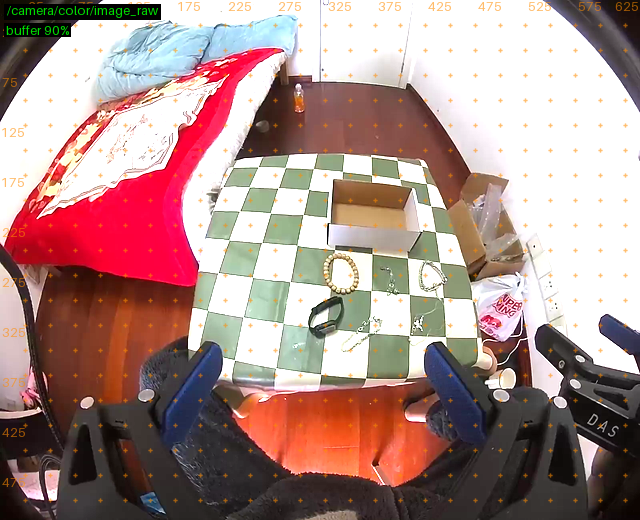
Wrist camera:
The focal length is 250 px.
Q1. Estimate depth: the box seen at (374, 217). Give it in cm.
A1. 53.3 cm

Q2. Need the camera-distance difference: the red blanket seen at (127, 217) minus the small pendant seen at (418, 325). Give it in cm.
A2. 8.4 cm

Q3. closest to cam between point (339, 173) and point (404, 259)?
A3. Point (404, 259)

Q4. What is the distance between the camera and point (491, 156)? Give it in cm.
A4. 95.4 cm

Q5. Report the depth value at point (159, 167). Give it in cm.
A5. 53.8 cm

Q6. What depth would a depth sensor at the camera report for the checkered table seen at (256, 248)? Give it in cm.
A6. 49.7 cm

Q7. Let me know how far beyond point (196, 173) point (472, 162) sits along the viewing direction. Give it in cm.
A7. 58.6 cm

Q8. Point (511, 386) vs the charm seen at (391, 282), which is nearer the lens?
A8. The charm seen at (391, 282)

